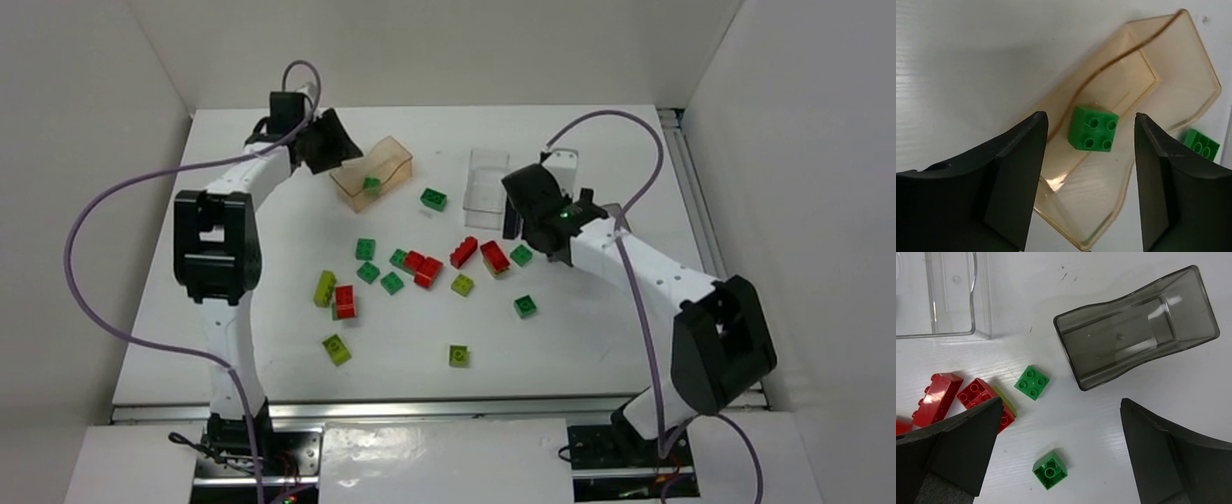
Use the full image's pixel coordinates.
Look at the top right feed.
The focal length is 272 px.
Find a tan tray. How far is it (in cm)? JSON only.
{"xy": [1190, 69], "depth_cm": 29.0}
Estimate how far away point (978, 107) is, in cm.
18.8
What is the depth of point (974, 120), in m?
0.188
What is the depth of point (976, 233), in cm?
7.2
